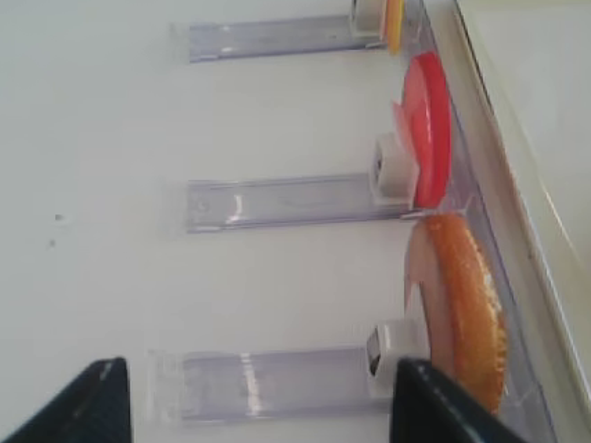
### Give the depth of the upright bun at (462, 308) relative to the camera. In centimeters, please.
24.7 cm

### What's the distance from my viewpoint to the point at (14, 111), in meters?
0.450 m

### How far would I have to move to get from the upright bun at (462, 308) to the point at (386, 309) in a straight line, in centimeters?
11.1 cm

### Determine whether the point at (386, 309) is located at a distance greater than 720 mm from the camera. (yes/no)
no

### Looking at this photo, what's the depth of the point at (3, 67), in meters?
0.477 m

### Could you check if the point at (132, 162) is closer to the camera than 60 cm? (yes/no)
yes

